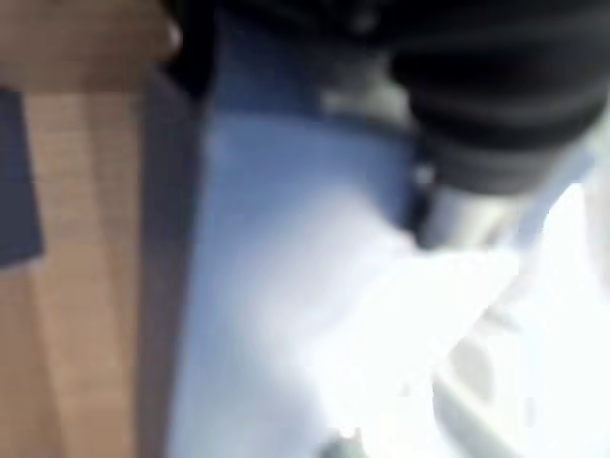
Input: How far back from the lens is the spot at pixel 354,426? A rough figure will do.
Output: 14 cm.
Input: Depth check: which is nearer the camera, the spot at pixel 164,408 or the spot at pixel 373,47?
Output: The spot at pixel 373,47.
Input: the depth at the spot at pixel 504,160? A rough figure will do.
Output: 6 cm.
Input: camera to the spot at pixel 472,141 distance pls
A rough figure will do.
Output: 6 cm.
Input: Checking: how far is the spot at pixel 354,426 from the spot at pixel 469,266? A rough figure will do.
Output: 9 cm.
Input: Camera distance of the spot at pixel 469,266? A rough figure will do.
Output: 12 cm.
